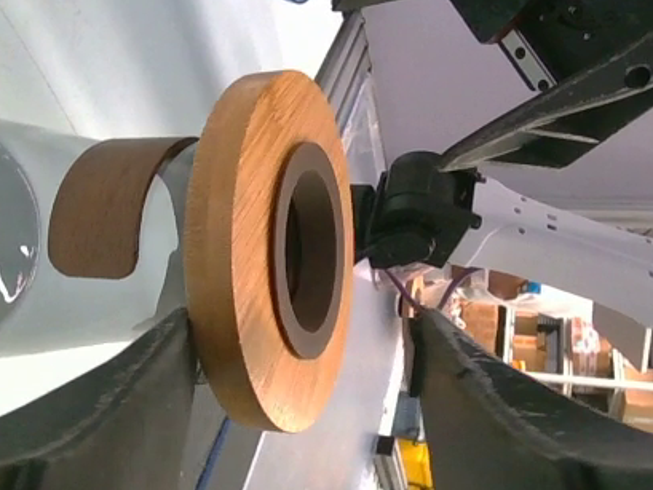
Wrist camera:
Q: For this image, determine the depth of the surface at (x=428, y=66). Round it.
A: 30 in
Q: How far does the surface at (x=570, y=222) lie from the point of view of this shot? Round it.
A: 20 in
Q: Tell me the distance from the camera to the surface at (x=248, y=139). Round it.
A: 6 in
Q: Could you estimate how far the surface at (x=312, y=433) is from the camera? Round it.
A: 25 in
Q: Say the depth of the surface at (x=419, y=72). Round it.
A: 31 in
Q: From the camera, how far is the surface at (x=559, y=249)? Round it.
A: 19 in
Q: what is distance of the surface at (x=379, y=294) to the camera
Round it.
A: 35 in
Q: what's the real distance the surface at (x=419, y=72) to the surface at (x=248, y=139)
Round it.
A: 27 in
